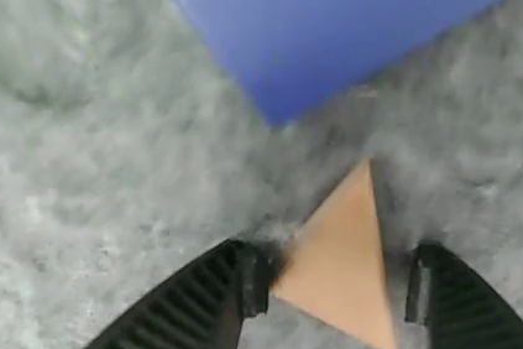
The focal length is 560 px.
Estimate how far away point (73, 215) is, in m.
0.12
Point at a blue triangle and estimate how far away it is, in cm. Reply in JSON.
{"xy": [304, 3], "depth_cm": 8.8}
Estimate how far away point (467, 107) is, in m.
0.10
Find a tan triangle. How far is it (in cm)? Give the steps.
Position in the image: (331, 279)
Endpoints: (282, 274), (382, 259)
Size in the image = √((382 − 282)² + (274 − 259)²) = 101 px
True size ≈ 2.2 cm
Depth = focal length × true size ÷ size in the image = 560 × 2.2 ÷ 101 = 12.2 cm
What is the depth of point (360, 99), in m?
0.10
